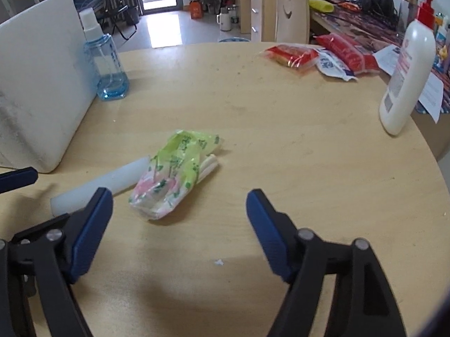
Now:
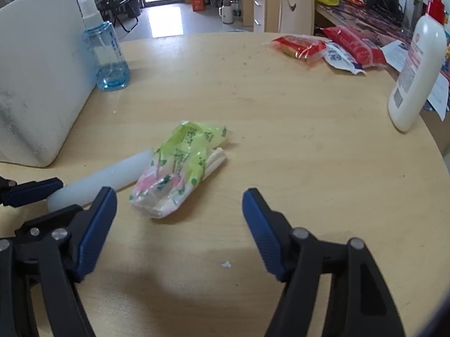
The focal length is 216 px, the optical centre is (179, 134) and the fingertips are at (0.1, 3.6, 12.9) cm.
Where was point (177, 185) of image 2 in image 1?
[172, 188]
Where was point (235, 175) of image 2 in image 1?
[228, 180]
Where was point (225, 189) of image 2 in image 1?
[218, 192]
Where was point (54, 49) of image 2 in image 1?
[57, 61]
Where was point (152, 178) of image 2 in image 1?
[150, 183]
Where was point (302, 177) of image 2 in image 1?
[292, 181]
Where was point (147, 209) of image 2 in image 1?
[145, 211]
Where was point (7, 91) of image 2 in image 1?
[14, 101]
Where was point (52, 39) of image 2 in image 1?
[55, 51]
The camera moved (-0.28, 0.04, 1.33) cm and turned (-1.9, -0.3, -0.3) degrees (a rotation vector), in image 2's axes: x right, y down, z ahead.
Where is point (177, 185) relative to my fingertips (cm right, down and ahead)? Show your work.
Match in image 1: (172, 188)
Lens distortion: small
Without the rotation = (172, 188) rotated by (1.9, 0.3, 0.3) degrees = (173, 180)
Disparity in y = 180 - 185 = -5 px, too small to triangulate
Depth ≈ 13.5 cm
Right of the camera = (x - centre x) × depth / focal length = (177 - 179) × 13.5 / 216 = -0.1 cm
Down from the camera = (y - centre y) × depth / focal length = (185 - 134) × 13.5 / 216 = 3.2 cm
Offset = (right, down, depth) - fingertips = (-0.1, 3.2, 13.5) - (0.1, 3.6, 12.9) = (-0.2, -0.4, 0.6) cm
Would the fingertips close on that exact spot? maybe
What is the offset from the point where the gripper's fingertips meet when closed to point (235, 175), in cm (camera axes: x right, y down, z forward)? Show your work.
Match in image 1: (228, 180)
Lens distortion: small
Without the rotation = (228, 180) rotated by (1.9, 0.3, 0.3) degrees = (229, 173)
Disparity in x = 229 - 235 = -6 px, too small to triangulate
Depth ≈ 16.5 cm
Right of the camera ≈ 4.5 cm
Down from the camera ≈ 3.3 cm
Offset = (right, down, depth) - fingertips = (4.5, 3.3, 16.5) - (0.1, 3.6, 12.9) = (4.4, -0.3, 3.6) cm
Would the fingertips close on that exact spot? no
